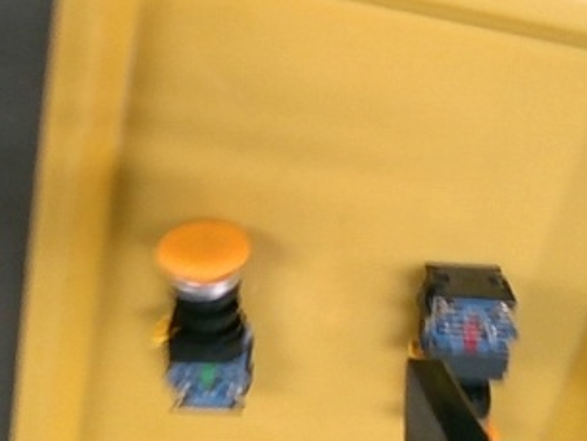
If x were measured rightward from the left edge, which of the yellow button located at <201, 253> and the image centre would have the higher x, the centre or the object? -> The centre.
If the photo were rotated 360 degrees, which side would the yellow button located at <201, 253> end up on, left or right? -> Left.
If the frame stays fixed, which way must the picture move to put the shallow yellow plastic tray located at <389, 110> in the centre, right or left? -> Left.
